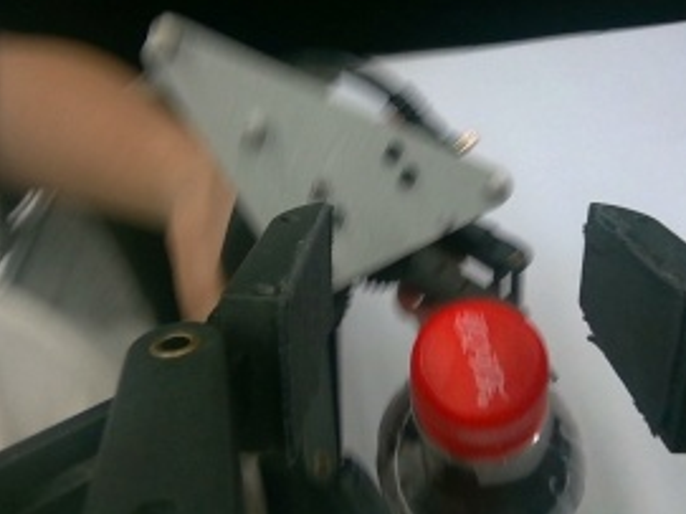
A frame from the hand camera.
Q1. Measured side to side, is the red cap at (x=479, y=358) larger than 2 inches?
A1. no

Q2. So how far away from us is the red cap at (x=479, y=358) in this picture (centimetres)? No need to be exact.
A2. 12 centimetres

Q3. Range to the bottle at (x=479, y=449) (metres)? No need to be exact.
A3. 0.12 metres

